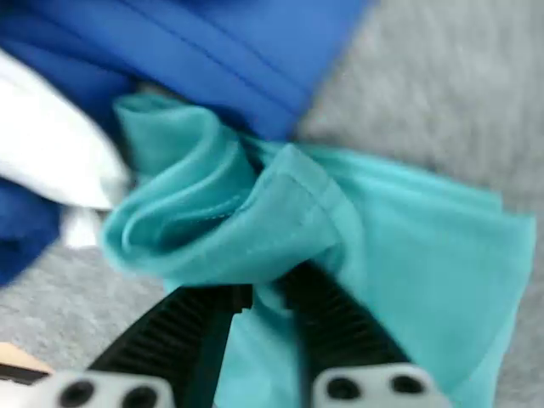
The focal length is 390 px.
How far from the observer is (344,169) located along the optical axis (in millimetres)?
104

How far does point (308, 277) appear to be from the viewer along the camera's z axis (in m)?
0.114

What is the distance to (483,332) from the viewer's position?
12.7 cm

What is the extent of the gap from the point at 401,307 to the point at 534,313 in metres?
0.044

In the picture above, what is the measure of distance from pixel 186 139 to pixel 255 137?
0.059 feet

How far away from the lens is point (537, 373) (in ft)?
0.475

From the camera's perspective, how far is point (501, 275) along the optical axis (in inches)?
4.52

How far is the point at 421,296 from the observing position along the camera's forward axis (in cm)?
12.4

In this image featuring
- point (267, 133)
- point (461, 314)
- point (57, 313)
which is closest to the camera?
point (267, 133)

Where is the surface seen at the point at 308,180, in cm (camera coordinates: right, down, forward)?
(1.2, -0.5, 10.3)

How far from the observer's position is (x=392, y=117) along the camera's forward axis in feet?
0.321

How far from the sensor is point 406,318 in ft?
0.427

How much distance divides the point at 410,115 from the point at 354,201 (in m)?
0.027

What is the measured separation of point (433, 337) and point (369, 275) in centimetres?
3.5

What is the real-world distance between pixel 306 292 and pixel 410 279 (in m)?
0.037

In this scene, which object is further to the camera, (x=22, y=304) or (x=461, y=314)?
(x=22, y=304)

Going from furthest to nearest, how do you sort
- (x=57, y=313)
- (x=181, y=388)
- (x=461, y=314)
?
(x=57, y=313), (x=461, y=314), (x=181, y=388)

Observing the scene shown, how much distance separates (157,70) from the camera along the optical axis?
0.308 ft

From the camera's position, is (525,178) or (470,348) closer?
(525,178)

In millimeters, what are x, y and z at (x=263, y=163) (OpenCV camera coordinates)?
(0, -10, 105)

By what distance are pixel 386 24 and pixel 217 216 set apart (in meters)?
0.063

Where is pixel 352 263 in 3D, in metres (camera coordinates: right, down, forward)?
(0.027, 0.019, 0.116)

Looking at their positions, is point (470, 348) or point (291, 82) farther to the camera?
point (470, 348)
